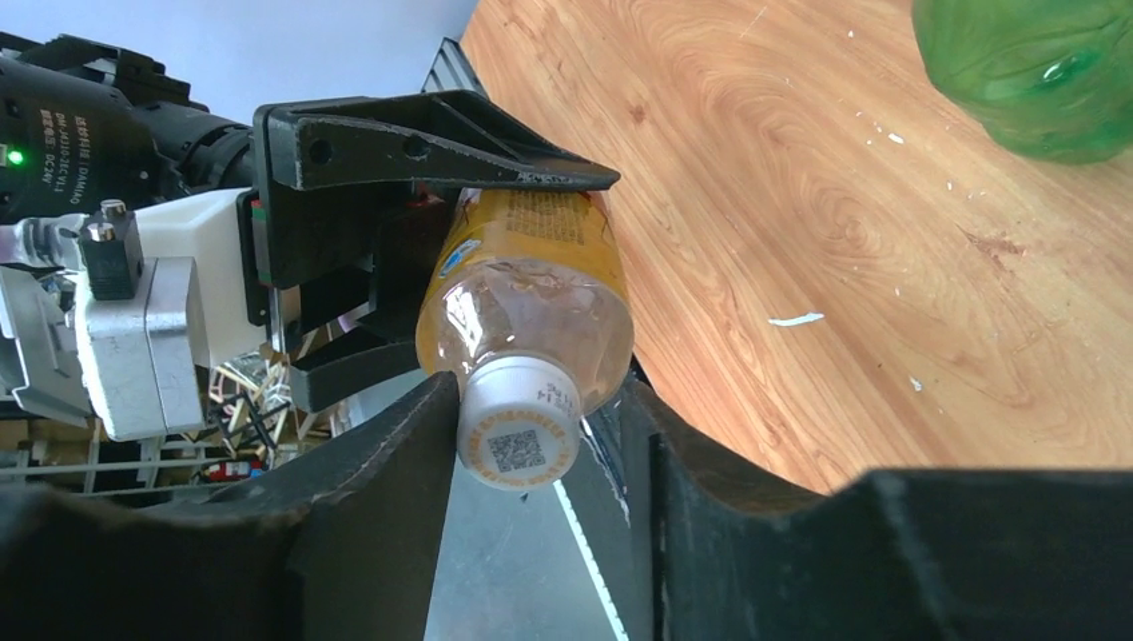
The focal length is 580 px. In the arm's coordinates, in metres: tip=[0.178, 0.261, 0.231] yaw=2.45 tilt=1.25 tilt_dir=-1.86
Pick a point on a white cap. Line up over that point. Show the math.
White cap: pixel (521, 406)
Where the gripper would land: (589, 389)
Offset right in the picture ≈ 0.013 m, ignoring height (the point only appears left of the landing spot because of the viewpoint)
Offset up in the picture ≈ -0.006 m
Picture right, in the arm's axes = (cos(yaw), sin(yaw)) = (cos(2.45), sin(2.45)) = (-0.770, 0.638)
Picture up, in the arm's axes = (-sin(yaw), cos(yaw)) = (-0.638, -0.770)
Move = offset right · picture right + offset up · picture up = 0.013 · (-0.770, 0.638) + (-0.006) · (-0.638, -0.770) = (-0.006, 0.013) m
Target = tip + move = (0.178, 0.261) + (-0.006, 0.013) = (0.172, 0.274) m
Length of the move = √((-0.006)² + 0.013²) = 0.014 m
Already lined up (within 0.02 m)? 0.014 < 0.02, so yes
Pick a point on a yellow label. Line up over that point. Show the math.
Yellow label: pixel (544, 226)
Where the gripper would land: (589, 389)
Offset right in the picture ≈ -0.021 m
Offset up in the picture ≈ 0.053 m
Picture right, in the arm's axes = (cos(yaw), sin(yaw)) = (cos(2.45), sin(2.45)) = (-0.770, 0.638)
Picture up, in the arm's axes = (-sin(yaw), cos(yaw)) = (-0.638, -0.770)
Move = offset right · picture right + offset up · picture up = -0.021 · (-0.770, 0.638) + 0.053 · (-0.638, -0.770) = (-0.018, -0.054) m
Target = tip + move = (0.178, 0.261) + (-0.018, -0.054) = (0.160, 0.207) m
Length of the move = √((-0.018)² + (-0.054)²) = 0.057 m
Already lined up (within 0.02 m)? 0.057 ≥ 0.02, so no
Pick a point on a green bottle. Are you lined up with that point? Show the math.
Green bottle: pixel (1028, 59)
Where the gripper would land: (589, 389)
Offset right in the picture ≈ 0.093 m
Offset up in the picture ≈ 0.091 m
Picture right, in the arm's axes = (cos(yaw), sin(yaw)) = (cos(2.45), sin(2.45)) = (-0.770, 0.638)
Picture up, in the arm's axes = (-sin(yaw), cos(yaw)) = (-0.638, -0.770)
Move = offset right · picture right + offset up · picture up = 0.093 · (-0.770, 0.638) + 0.091 · (-0.638, -0.770) = (-0.130, -0.011) m
Target = tip + move = (0.178, 0.261) + (-0.130, -0.011) = (0.048, 0.250) m
Length of the move = √((-0.130)² + (-0.011)²) = 0.130 m
Lined up (within 0.02 m)? 0.130 ≥ 0.02, so no
